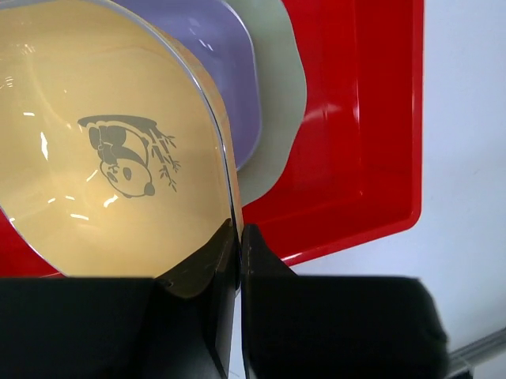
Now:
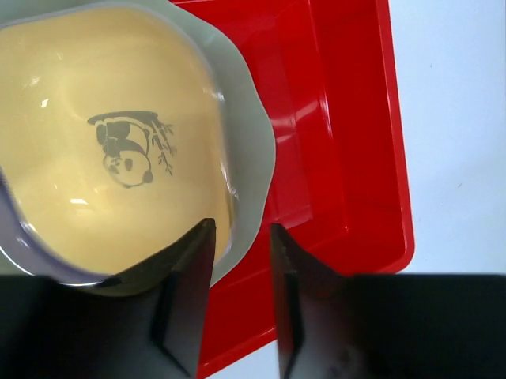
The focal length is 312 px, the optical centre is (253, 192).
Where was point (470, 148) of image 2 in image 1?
[491, 136]
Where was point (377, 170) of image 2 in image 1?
[394, 135]
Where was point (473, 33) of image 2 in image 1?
out of view
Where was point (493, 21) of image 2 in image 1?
out of view
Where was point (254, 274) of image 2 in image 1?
[272, 218]
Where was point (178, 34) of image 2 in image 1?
out of view
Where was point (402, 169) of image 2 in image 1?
[417, 135]
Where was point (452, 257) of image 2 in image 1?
[459, 239]
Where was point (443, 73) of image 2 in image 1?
[474, 59]
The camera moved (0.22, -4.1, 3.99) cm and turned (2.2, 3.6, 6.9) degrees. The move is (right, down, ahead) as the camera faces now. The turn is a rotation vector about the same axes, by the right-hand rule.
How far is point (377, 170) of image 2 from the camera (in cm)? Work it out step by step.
Match in image 1: (394, 135)
Lens distortion: small
With the camera's turn undone = (394, 135) rotated by (-2.2, -3.6, -6.9) degrees = (363, 134)
Disparity in y = 134 - 170 = -36 px
Pixels from centre = 134 - 192 = -58 px
Depth = (focal length × move down - pixels from centre × move ahead) / disparity = (312 × (-4.1) - (-58) × 3.99) / (-36) = (-1279.2 - (-231.42)) / (-36) = -1047.78 / (-36) = 29.1 cm
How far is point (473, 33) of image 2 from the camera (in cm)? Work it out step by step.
Match in image 1: out of view, so can't triangulate
Depth by eye ≈ 39.7 cm
